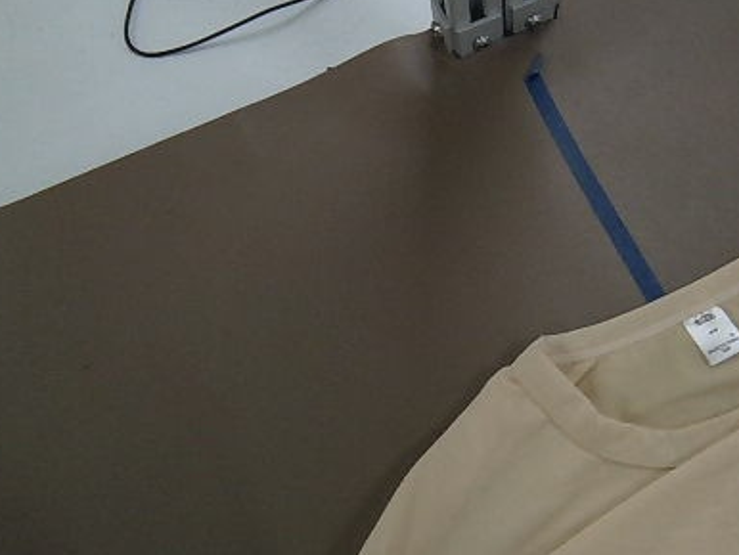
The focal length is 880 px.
Could you tell me how far apart the spot at (554, 431) and the spot at (703, 234) really are, in millimetres? No need to be exact. Leave out the unit.
128
Quick sanity check: the spot at (196, 83) more than 300 millimeters out from the camera? Answer yes or no.
yes
The spot at (353, 22) closer than the spot at (554, 431)? Answer yes or no.
no
For this image, is the spot at (267, 492) less than 1000 millimeters away from the camera? Answer yes or no.
yes
What's the spatial distance between the spot at (318, 324) and the spot at (33, 238), in millimetres? No need to be exact. Leave out the unit.
174
How far back from the lens is the spot at (703, 234), in millimetres? No need to be exact. Leave out the unit.
434
I want to know how far the spot at (33, 238) is from the camera. Measure in millimetres. No need to be exact. Leave out the unit.
504
